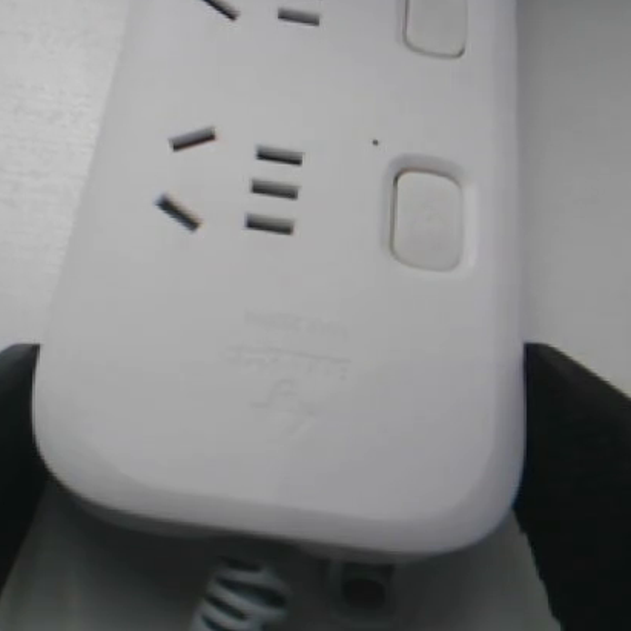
Do the fingers need to come up or go down in the wrist cam's view to aim at the power strip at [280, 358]? Should be up.
